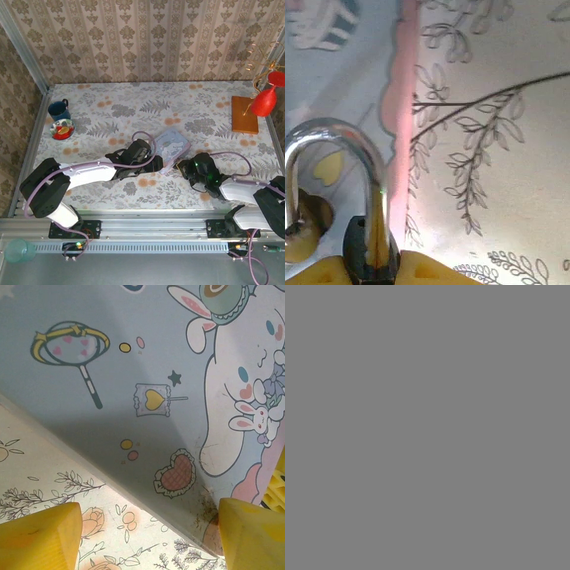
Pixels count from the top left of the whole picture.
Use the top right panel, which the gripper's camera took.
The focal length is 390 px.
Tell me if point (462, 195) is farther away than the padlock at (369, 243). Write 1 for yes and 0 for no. 1
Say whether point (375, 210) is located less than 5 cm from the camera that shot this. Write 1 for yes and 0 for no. 0
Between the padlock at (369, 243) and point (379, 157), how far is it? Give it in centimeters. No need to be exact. Looks like 2 cm.
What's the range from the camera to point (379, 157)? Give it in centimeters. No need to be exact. The depth is 8 cm.
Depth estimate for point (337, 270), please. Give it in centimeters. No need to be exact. I'd say 8 cm.
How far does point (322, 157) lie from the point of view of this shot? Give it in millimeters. I'd estimate 99 mm.
